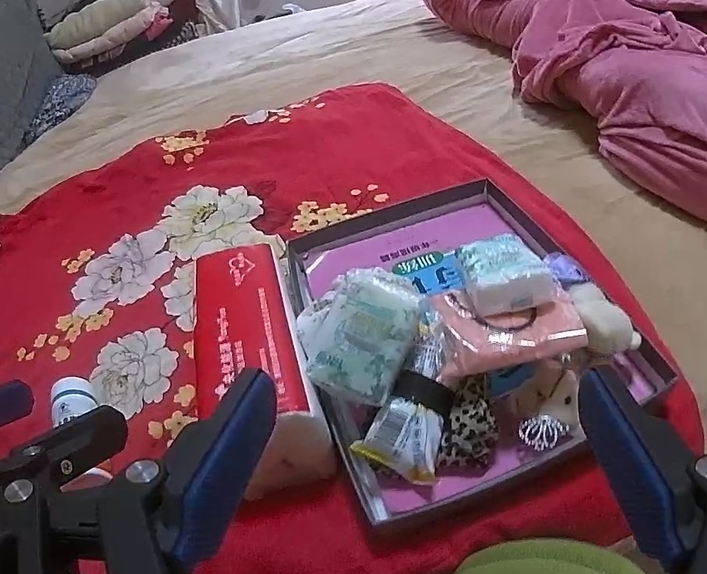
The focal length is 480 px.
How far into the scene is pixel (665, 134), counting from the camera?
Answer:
The camera is 42 centimetres from pixel (665, 134).
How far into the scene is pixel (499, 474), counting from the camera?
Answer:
The camera is 28 centimetres from pixel (499, 474).
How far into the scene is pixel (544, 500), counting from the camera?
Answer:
The camera is 26 centimetres from pixel (544, 500).
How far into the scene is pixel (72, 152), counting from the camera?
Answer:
The camera is 97 centimetres from pixel (72, 152).
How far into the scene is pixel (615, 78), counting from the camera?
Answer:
The camera is 47 centimetres from pixel (615, 78).
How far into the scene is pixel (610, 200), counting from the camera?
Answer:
The camera is 47 centimetres from pixel (610, 200).
